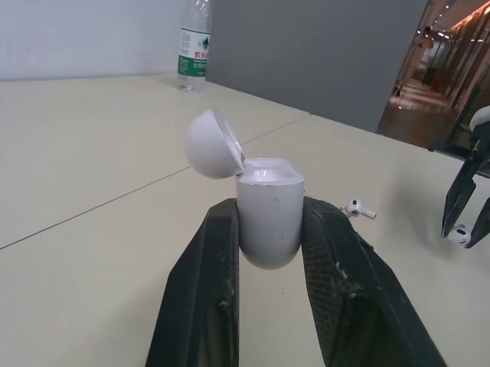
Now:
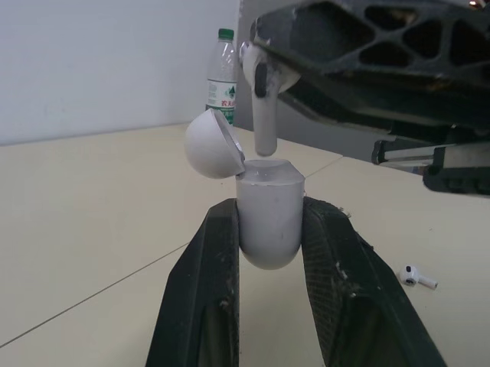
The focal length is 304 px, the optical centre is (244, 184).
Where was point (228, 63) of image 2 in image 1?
[202, 13]
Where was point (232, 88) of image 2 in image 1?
[206, 39]
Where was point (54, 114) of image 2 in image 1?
[17, 53]
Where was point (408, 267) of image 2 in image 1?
[354, 201]
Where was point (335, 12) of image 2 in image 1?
moved
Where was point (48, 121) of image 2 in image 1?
[11, 60]
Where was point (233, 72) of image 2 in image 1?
[207, 22]
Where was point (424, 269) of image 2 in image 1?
[368, 205]
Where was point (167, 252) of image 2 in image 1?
[146, 184]
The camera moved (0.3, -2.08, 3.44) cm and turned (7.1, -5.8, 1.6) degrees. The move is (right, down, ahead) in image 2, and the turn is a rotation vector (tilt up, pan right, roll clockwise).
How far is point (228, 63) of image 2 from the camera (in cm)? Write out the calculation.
In image 1: (202, 13)
Lens distortion: small
Corrected for the turn = (202, 13) rotated by (-7.1, 5.8, -1.6) degrees = (231, 62)
Parallax in x = 231 - 228 = 3 px, too small to triangulate
Estimated depth: about 62.3 cm
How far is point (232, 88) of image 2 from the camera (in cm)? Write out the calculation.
In image 1: (206, 39)
Lens distortion: small
Corrected for the turn = (206, 39) rotated by (-7.1, 5.8, -1.6) degrees = (235, 84)
Parallax in y = 84 - 88 = -4 px, too small to triangulate
Estimated depth: about 63.8 cm
